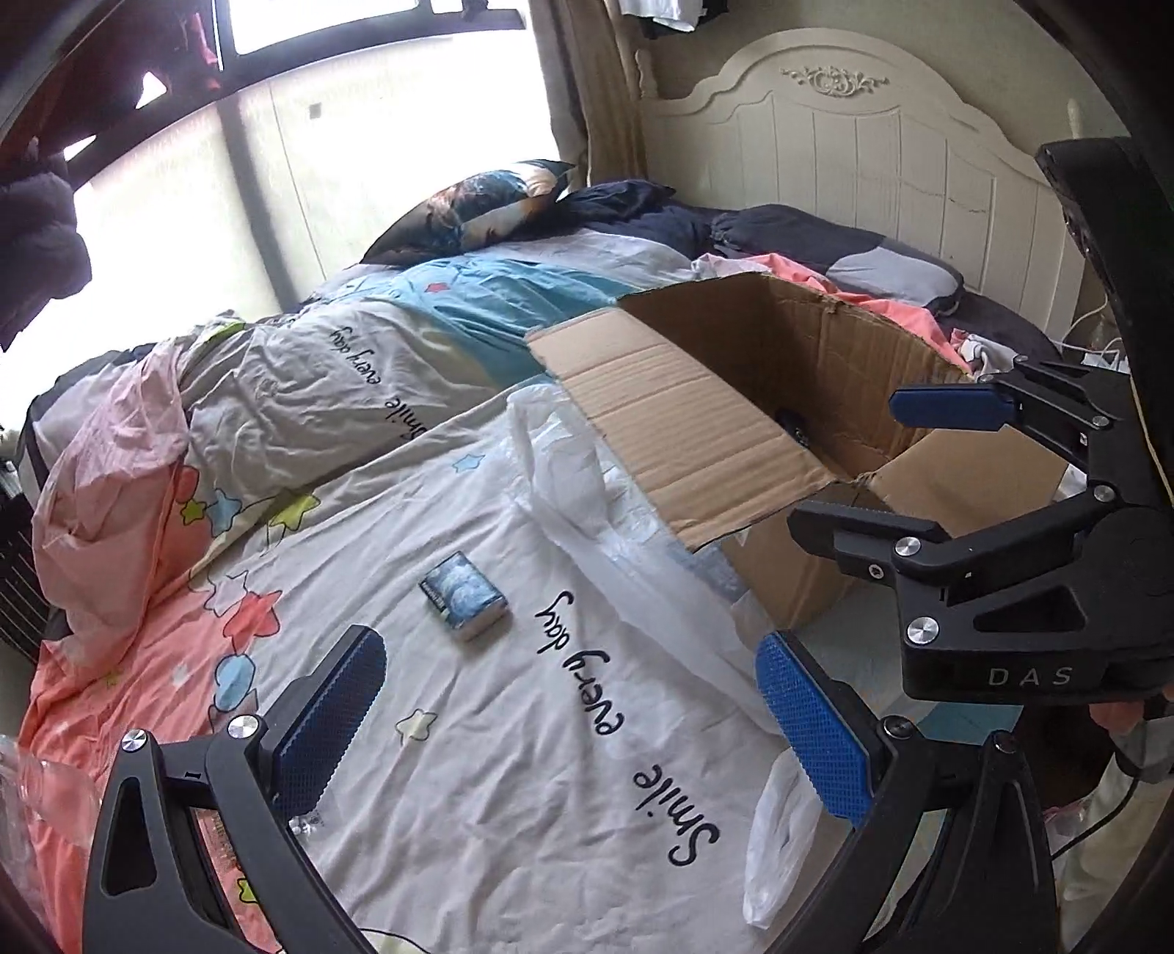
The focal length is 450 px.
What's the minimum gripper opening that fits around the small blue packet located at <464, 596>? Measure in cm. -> About 4.6 cm
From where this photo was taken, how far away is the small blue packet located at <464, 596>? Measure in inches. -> About 12.7 in
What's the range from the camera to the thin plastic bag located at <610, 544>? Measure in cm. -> About 34.8 cm
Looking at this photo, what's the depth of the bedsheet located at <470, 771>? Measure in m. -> About 0.246 m
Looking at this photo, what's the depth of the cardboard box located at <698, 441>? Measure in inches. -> About 8.0 in
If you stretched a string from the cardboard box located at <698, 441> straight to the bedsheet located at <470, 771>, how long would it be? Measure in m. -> About 0.238 m
